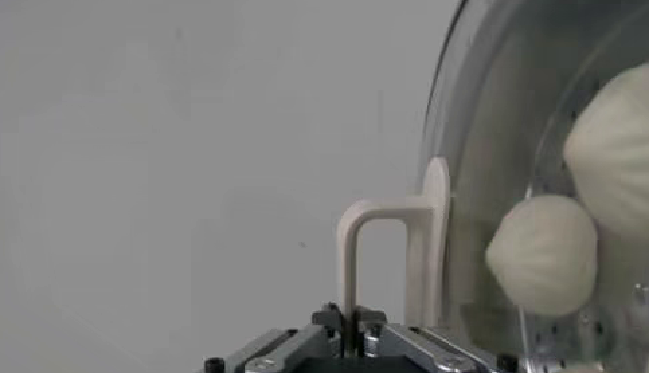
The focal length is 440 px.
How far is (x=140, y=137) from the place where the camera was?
0.482 meters

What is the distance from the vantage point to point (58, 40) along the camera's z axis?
469 millimetres

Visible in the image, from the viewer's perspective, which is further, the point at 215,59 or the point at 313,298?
the point at 313,298

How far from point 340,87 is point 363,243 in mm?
176

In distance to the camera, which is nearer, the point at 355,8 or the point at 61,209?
the point at 355,8

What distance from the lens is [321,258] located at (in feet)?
1.673

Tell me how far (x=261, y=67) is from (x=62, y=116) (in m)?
0.225

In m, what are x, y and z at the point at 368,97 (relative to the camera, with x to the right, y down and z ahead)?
(0.047, -0.095, 0.478)

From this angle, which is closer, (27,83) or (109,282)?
(27,83)

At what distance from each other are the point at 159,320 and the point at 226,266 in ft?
0.362

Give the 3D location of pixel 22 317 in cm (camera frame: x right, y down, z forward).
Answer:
(-37.2, 16.1, 52.8)

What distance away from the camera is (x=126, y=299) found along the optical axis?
0.520 meters

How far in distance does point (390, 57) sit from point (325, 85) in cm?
7.4

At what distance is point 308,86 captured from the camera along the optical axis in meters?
0.474

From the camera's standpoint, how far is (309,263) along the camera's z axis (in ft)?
1.675

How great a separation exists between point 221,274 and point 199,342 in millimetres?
94

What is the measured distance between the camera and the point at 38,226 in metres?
0.507

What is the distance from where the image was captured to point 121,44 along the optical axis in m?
0.466

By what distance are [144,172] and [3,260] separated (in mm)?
212

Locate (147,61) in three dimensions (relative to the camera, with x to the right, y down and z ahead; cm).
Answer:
(-18.5, -13.1, 46.8)

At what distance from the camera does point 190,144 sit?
482 mm
